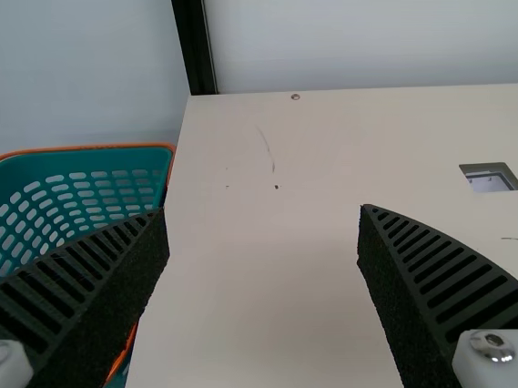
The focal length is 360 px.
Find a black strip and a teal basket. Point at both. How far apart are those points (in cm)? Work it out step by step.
Black strip: pixel (202, 64), depth ~ 53.4 cm
Teal basket: pixel (56, 196), depth ~ 57.6 cm
Gap across the image ~ 31.7 cm
Depth gap = 57.6 - 53.4 = 4.2 cm
Straight-line distance = sqrt(gap across the image**2 + depth gap**2) = sqrt(31.7**2 + 4.2**2) = 32.0 cm
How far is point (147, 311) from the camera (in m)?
0.317
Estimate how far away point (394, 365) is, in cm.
28.5
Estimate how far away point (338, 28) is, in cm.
55.1
